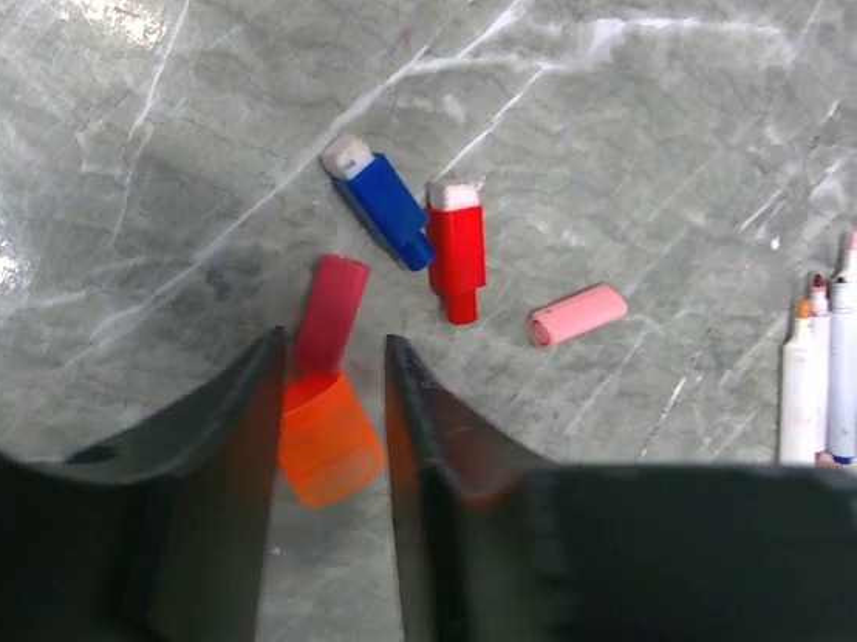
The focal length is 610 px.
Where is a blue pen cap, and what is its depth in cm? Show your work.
Position in the image: (378, 194)
Endpoints: (370, 229), (414, 198)
Size in the image = sqrt((414 - 370)^2 + (229 - 198)^2) = 54 px
Actual size: about 1.4 cm
Depth = focal length * actual size / size in the image = 610 * 1.4 / 54 = 15.8 cm
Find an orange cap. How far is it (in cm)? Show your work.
Position in the image: (333, 455)
Endpoints: (294, 382), (350, 494)
Size in the image = sqrt((350 - 294)^2 + (494 - 382)^2) = 125 px
Actual size: about 3.5 cm
Depth = focal length * actual size / size in the image = 610 * 3.5 / 125 = 17.1 cm
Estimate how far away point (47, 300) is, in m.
0.137
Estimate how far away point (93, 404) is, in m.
0.146
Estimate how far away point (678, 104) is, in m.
0.200
